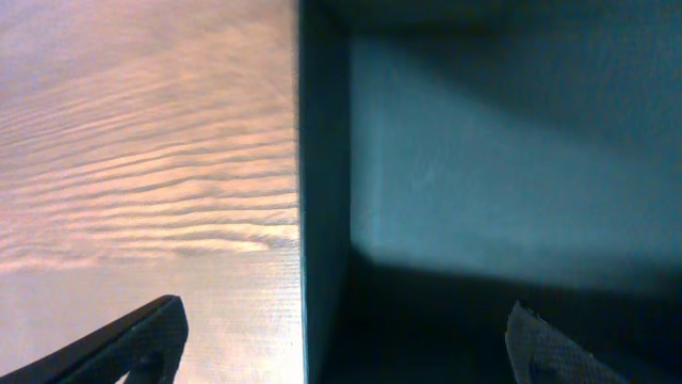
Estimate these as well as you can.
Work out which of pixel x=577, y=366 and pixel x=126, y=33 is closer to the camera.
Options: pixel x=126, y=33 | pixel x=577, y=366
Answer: pixel x=577, y=366
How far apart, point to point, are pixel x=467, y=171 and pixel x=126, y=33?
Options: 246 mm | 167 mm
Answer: 246 mm
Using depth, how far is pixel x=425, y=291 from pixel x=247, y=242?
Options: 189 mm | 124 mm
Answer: 124 mm
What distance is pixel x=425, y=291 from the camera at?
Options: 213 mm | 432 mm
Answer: 213 mm
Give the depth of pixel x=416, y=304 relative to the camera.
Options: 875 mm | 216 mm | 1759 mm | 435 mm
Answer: 216 mm
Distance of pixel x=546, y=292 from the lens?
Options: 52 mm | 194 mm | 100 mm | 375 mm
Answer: 194 mm
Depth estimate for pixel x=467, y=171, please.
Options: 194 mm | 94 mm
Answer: 194 mm
